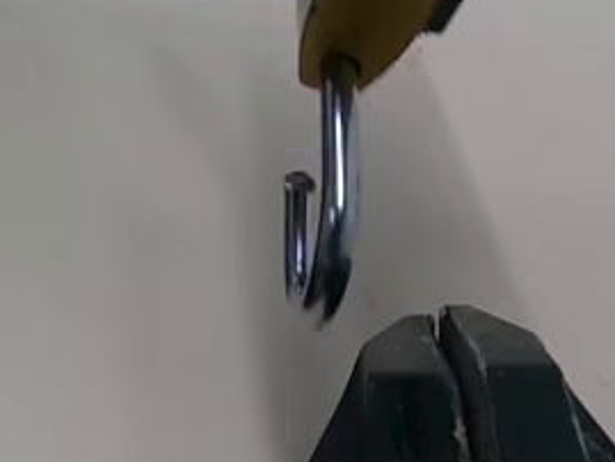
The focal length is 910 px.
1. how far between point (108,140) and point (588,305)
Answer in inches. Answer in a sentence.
The real-world distance between point (108,140) and point (588,305) is approximately 6.4 in.
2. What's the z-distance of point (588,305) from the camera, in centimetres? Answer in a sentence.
Point (588,305) is at a depth of 27.9 cm.
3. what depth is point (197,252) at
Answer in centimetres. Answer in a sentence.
The estimated depth of point (197,252) from the camera is 26.7 cm.
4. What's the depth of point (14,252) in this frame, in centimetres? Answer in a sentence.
Measured from the camera, point (14,252) is 25.7 cm away.
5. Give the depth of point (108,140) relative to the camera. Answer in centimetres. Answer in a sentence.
The z-distance from the camera to point (108,140) is 29.0 cm.
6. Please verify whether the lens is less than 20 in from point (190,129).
yes
